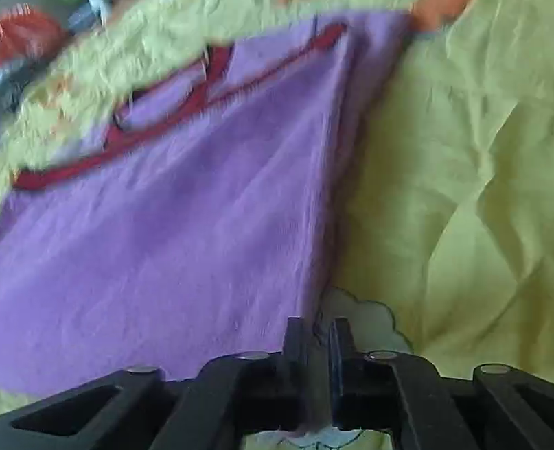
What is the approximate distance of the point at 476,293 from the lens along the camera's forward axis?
0.516 ft

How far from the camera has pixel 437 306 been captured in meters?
0.165

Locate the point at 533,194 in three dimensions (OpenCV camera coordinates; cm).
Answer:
(9.0, -1.0, 16.5)

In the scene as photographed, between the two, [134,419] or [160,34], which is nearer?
[134,419]

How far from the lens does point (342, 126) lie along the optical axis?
24.7cm

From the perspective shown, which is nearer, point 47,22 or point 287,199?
point 287,199

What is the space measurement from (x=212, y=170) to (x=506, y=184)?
6.84 inches

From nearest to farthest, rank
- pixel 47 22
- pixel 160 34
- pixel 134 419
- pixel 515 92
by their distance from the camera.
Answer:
pixel 134 419 < pixel 515 92 < pixel 160 34 < pixel 47 22

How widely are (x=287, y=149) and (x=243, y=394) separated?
190 mm

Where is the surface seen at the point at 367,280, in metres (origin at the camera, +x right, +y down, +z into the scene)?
(0.034, 0.021, 0.193)

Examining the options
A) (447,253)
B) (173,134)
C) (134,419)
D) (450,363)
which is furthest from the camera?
(173,134)

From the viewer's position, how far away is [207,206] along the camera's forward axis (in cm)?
28.2

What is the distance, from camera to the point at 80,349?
0.263 meters

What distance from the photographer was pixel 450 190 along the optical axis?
0.193m

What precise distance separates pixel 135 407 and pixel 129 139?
15.67 inches

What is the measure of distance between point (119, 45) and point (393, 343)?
73.6cm

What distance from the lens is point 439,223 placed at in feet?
0.613

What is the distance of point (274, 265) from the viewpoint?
21.9cm

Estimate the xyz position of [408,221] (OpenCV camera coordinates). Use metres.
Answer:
(0.051, -0.001, 0.197)

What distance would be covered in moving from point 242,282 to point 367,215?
62 millimetres

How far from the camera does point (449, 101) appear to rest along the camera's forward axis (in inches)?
8.84

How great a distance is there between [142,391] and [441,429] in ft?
0.158
